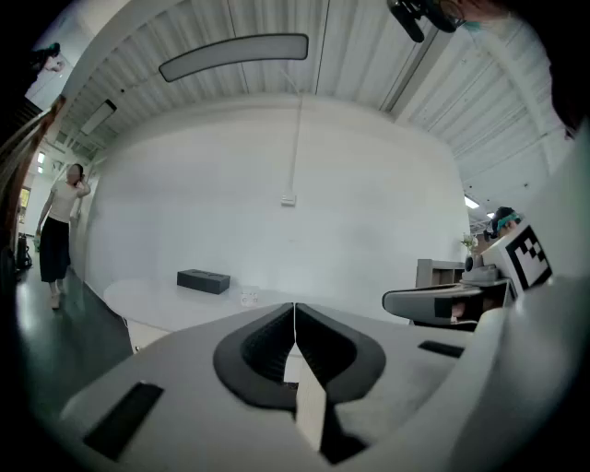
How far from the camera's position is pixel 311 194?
91.5cm

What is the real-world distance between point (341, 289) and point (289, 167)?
0.905 m

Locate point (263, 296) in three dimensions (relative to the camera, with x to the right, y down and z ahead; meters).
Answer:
(-0.167, 0.325, 0.691)

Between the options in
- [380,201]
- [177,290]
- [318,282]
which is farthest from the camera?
[380,201]

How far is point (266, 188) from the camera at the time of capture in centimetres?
90.9

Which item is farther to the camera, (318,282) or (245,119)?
(245,119)

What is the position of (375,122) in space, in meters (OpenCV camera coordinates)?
(0.819, -1.149, 1.064)

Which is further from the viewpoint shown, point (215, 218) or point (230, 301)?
point (215, 218)

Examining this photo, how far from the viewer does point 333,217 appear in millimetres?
897

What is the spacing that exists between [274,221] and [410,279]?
3.599ft

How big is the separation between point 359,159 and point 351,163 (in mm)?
101

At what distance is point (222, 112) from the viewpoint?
1021 mm

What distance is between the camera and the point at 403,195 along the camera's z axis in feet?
3.106

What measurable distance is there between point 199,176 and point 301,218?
2.810 feet

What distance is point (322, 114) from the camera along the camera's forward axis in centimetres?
103.9

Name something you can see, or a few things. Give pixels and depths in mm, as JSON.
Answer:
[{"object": "container", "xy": [249, 297], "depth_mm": 523}]

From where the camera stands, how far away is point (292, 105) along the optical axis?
1.049 meters

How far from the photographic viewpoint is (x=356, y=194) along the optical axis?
0.929 metres
